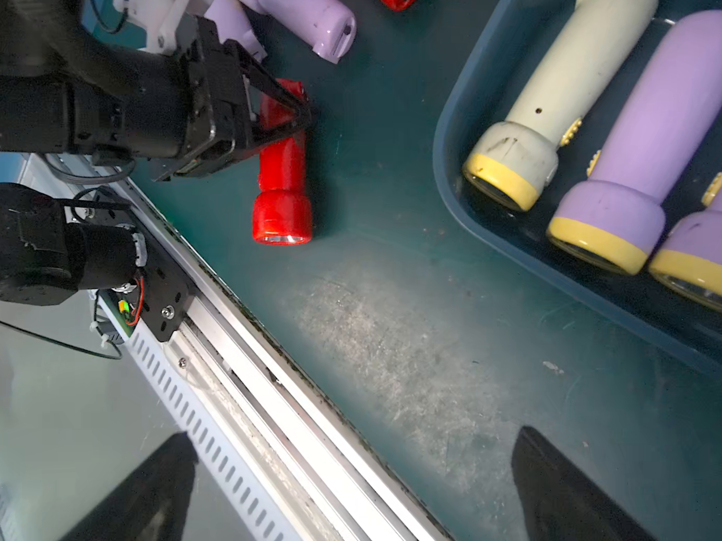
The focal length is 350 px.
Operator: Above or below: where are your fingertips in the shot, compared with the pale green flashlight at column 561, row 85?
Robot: below
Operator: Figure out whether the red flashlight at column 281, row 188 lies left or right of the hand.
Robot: left
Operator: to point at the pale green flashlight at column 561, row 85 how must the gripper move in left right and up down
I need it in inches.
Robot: right by 4.7 inches and up by 3.2 inches
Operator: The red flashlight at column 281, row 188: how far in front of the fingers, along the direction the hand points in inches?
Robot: around 8.1 inches
